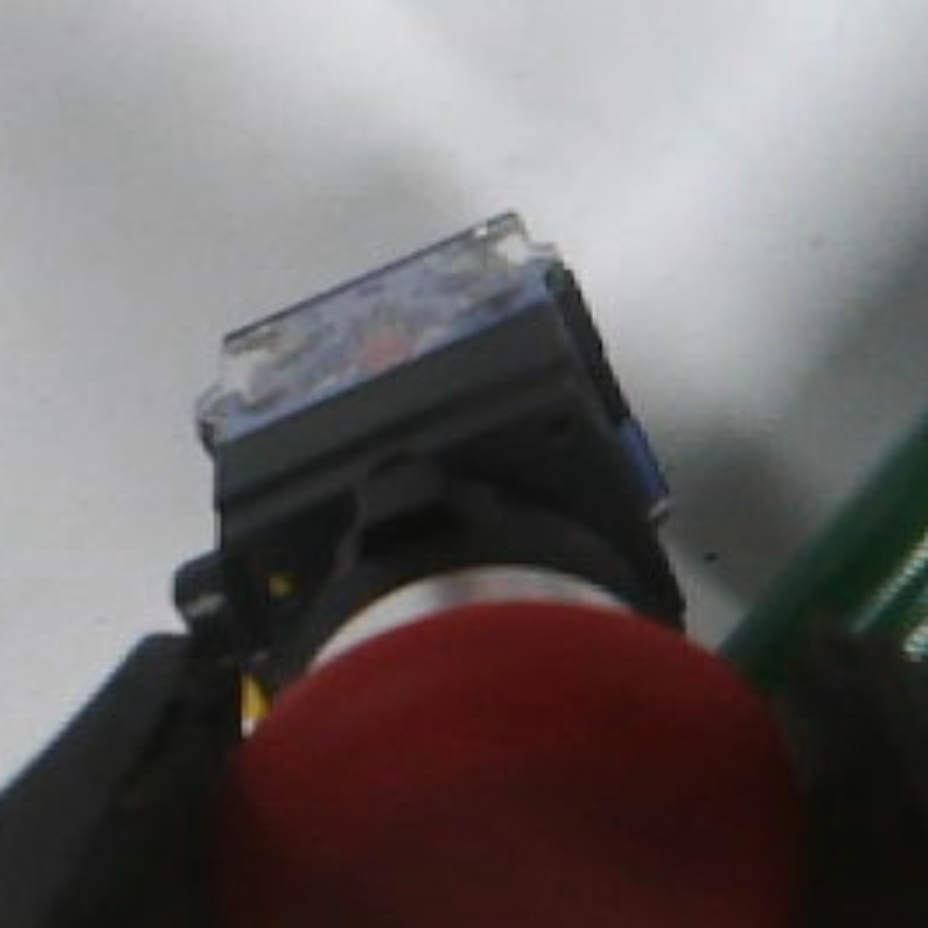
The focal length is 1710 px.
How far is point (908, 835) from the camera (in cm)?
9.7
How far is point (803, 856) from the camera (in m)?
0.111
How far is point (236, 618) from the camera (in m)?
0.135
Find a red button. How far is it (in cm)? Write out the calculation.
Pixel: (513, 831)
Edges: (218, 859), (800, 859)
Span in the image = 800 - 218 = 582 px
True span ~ 3.6 cm
Distance = focal length * true span / span in the image = 1710 * 3.6 / 582 = 10.6 cm
